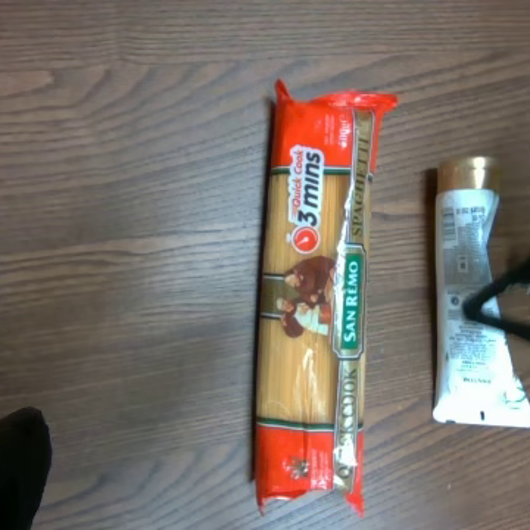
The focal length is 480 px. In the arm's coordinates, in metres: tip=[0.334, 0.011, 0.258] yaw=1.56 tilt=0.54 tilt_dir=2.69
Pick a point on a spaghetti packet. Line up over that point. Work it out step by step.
Spaghetti packet: pixel (311, 339)
Spot straight below the gripper: (201, 319)
Offset right in the picture ~ 0.073 m
Offset up in the picture ~ -0.011 m
Picture right, in the arm's axes = (cos(yaw), sin(yaw)) = (cos(1.56), sin(1.56)) = (0.011, 1.000)
Picture up, in the arm's axes = (-sin(yaw), cos(yaw)) = (-1.000, 0.011)
Move = offset right * picture right + offset up * picture up = 0.073 * (0.011, 1.000) + (-0.011) * (-1.000, 0.011) = (0.012, 0.073) m
Target = tip + move = (0.334, 0.011) + (0.012, 0.073) = (0.346, 0.084) m
Length of the move = sqrt(0.012**2 + 0.073**2) = 0.074 m
Lined up before moving (within 0.02 m)? 0.074 >= 0.02, so no
